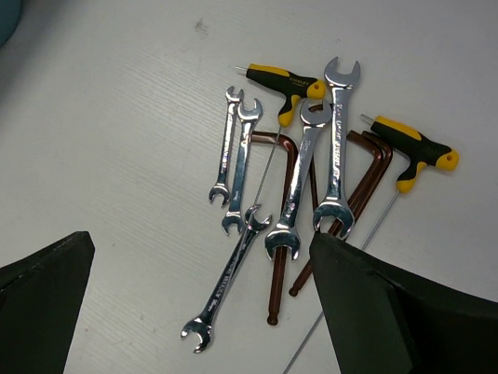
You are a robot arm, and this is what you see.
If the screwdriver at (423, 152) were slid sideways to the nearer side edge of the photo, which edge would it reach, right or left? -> right
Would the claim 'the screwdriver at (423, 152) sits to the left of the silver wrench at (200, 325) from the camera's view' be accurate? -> no
